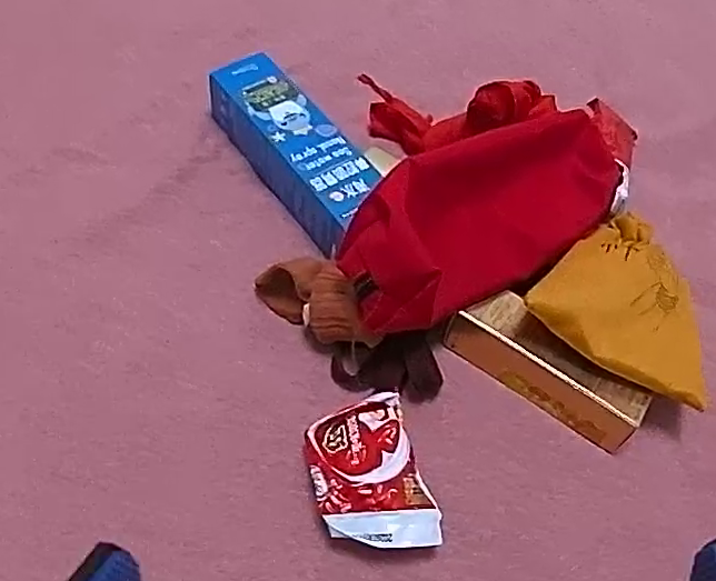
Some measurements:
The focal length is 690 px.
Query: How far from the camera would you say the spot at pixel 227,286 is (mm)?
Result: 409
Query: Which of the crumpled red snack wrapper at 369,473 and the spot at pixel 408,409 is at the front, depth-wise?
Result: crumpled red snack wrapper at 369,473
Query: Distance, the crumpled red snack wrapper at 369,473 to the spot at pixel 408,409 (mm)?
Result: 63
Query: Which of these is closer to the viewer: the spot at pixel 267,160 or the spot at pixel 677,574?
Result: spot at pixel 677,574
